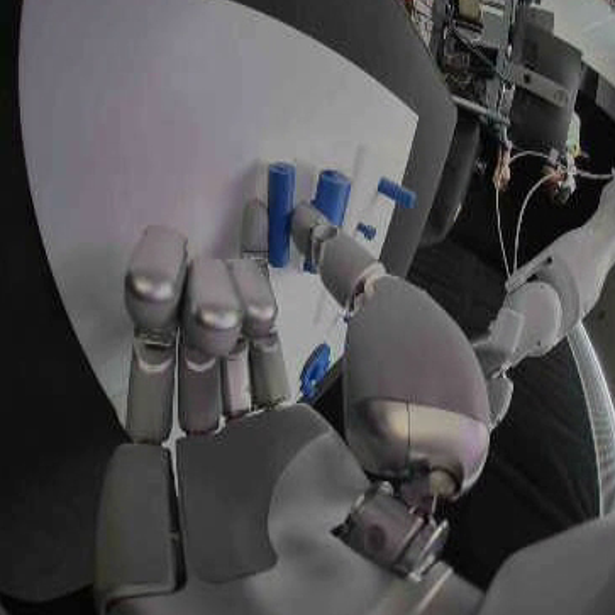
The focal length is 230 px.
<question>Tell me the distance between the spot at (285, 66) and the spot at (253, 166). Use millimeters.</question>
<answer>That's roughly 51 mm.</answer>
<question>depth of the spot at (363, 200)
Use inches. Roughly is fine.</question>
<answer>Estimated at 9 in.</answer>
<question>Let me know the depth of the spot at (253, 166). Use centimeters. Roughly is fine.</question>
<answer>Its depth is about 12 cm.</answer>
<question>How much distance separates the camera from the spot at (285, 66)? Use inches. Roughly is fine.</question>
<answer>Roughly 4 in from the viewpoint.</answer>
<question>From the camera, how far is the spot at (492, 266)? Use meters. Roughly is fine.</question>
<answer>Depth: 2.67 m.</answer>
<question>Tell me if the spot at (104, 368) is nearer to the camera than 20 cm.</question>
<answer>yes</answer>
